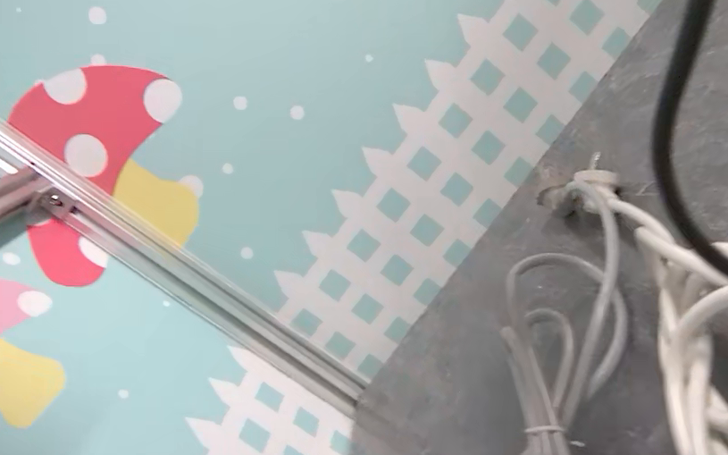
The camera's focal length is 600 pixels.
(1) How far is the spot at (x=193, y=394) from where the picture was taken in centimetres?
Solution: 67.5
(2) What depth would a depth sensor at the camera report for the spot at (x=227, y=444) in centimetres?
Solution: 65.5
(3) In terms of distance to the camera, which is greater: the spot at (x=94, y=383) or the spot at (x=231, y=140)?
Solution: spot at (x=231, y=140)
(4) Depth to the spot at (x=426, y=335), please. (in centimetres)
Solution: 65.3
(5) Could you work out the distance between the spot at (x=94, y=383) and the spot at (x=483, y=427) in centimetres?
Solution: 37.1
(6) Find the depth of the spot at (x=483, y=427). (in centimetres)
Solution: 42.9
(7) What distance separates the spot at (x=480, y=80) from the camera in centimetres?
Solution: 66.6
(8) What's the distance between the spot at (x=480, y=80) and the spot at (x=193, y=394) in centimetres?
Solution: 43.4
